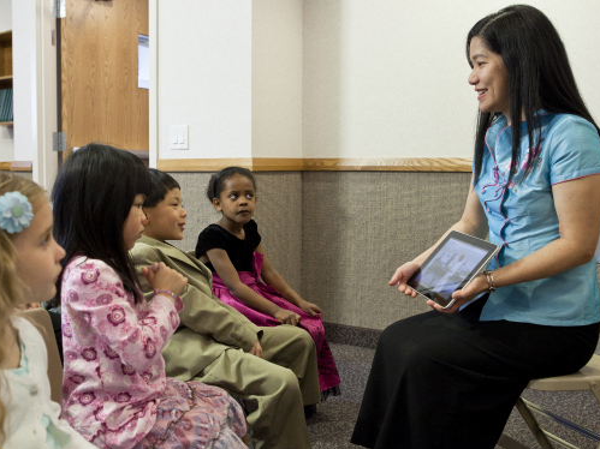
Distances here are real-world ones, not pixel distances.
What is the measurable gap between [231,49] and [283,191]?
0.72m

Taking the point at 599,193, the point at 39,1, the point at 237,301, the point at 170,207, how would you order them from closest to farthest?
the point at 599,193, the point at 170,207, the point at 237,301, the point at 39,1

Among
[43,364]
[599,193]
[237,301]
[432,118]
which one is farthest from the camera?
[432,118]

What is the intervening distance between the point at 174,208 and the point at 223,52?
1.30m

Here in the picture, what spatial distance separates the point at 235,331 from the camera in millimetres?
1818

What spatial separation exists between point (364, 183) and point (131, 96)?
1.78 m

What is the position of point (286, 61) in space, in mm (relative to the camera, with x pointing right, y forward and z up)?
(-66, 3164, 806)

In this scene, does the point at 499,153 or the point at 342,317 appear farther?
the point at 342,317

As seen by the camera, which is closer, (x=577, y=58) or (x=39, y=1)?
(x=577, y=58)

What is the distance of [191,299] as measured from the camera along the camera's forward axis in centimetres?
177

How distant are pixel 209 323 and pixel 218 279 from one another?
0.55 meters

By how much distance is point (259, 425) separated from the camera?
5.47ft

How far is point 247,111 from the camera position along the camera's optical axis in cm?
295

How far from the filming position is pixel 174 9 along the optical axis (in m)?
3.14

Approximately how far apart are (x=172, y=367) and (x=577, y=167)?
44.5 inches

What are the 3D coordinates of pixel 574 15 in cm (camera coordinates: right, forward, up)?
(112, 263, 86)

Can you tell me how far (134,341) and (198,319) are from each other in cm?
62

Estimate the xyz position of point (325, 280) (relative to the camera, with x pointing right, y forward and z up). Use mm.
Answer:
(129, 3281, -285)

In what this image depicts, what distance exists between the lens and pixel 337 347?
10.5ft

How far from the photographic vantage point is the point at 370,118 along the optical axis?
309 cm

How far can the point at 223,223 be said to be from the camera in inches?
95.8

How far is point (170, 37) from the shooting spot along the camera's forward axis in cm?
317
